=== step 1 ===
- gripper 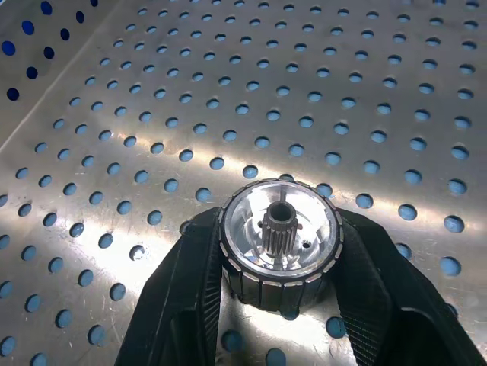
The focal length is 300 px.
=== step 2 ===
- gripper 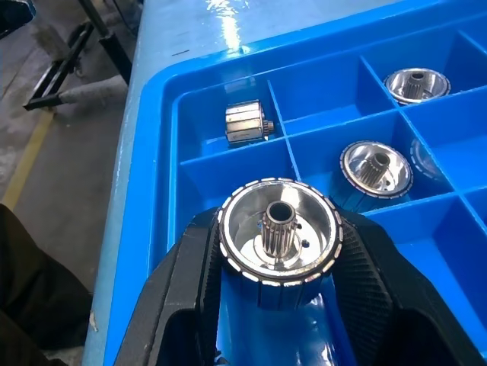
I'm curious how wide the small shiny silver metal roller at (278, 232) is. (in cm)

approx. 3.3 cm

